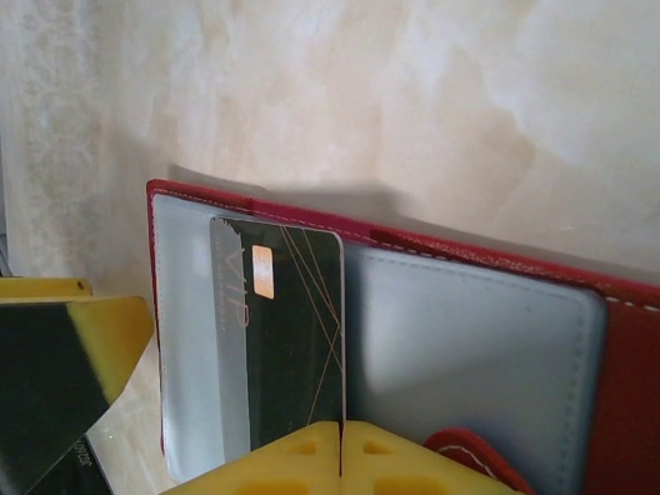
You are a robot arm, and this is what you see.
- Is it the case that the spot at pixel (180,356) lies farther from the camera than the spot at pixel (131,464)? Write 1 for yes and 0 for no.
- 0
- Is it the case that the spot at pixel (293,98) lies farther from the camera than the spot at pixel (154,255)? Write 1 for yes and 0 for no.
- 0
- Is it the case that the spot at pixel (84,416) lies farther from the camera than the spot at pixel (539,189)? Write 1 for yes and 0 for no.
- 1
